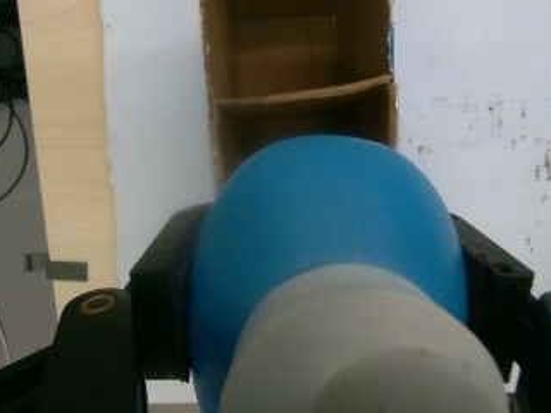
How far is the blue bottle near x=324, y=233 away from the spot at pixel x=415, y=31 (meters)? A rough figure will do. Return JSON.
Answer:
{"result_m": 0.35}
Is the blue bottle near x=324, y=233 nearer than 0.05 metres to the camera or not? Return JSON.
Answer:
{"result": false}
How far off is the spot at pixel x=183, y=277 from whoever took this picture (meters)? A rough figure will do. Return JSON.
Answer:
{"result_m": 0.08}
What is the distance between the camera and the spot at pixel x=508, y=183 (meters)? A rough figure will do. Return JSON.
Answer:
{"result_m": 0.36}
